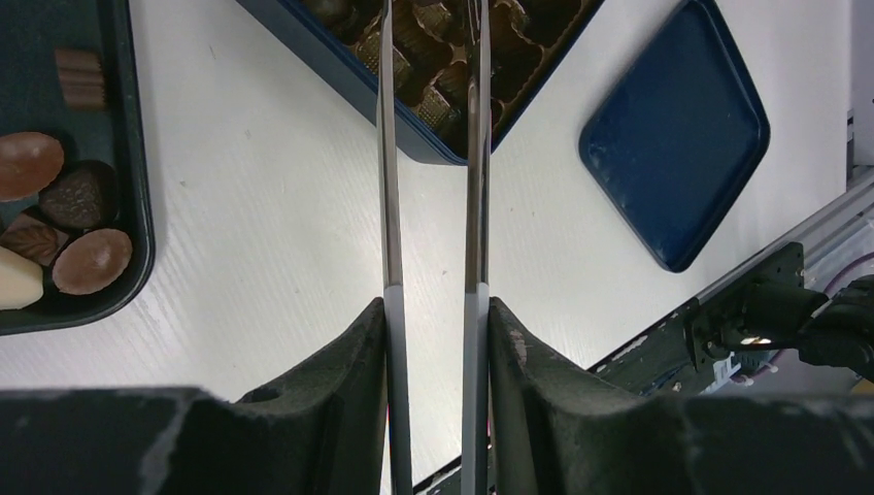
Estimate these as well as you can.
### Does the chocolate at pixel column 92, row 262 measure less than 1 centimetre from side to side?
no

